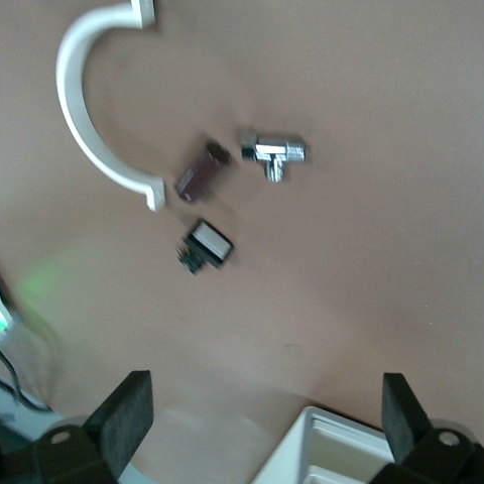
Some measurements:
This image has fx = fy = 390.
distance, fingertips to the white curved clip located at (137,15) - 31.3 centimetres
